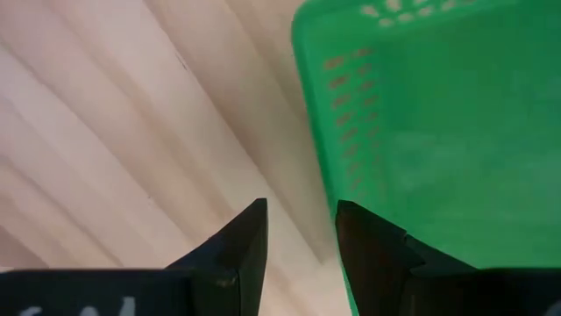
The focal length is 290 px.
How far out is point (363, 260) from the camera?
0.081 m

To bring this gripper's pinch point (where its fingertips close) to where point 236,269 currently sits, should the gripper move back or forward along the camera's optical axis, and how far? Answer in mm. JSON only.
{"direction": "back", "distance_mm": 52}

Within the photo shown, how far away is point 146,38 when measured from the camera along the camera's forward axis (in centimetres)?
12.1

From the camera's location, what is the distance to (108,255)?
0.151m

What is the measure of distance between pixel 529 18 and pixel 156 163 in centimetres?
19.3

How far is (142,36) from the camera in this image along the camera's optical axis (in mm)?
121

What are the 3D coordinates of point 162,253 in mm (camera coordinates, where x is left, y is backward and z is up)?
(64, -156, -52)

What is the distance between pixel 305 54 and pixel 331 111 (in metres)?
0.029

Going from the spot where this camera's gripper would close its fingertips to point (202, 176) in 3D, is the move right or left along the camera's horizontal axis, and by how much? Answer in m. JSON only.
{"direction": "left", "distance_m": 0.049}

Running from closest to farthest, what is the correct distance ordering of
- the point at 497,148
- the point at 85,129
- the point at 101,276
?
the point at 101,276 → the point at 85,129 → the point at 497,148

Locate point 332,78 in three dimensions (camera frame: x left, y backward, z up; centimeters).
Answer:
(-2.6, -13.2, 3.8)

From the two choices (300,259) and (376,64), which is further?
(300,259)

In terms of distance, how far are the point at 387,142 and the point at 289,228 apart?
0.072 m

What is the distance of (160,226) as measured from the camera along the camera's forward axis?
0.151 metres

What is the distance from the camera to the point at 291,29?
0.130 meters

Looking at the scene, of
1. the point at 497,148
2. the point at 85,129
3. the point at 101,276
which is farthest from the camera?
the point at 497,148

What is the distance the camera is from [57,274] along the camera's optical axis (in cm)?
3.4

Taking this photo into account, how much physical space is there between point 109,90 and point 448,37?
159mm

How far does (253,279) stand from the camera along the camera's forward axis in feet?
0.241

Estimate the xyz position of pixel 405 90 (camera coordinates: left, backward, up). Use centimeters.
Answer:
(-6.3, -13.9, 3.4)

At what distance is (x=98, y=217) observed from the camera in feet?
0.472

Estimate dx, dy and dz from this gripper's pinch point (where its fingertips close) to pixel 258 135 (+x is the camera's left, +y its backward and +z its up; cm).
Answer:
(2.0, -3.5, 3.1)

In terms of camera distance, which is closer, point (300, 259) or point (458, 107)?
point (458, 107)

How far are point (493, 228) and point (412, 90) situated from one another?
101 millimetres

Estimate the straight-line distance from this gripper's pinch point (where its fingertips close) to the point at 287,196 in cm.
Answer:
4.9

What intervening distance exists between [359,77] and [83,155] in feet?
0.445

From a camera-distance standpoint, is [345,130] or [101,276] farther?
[345,130]
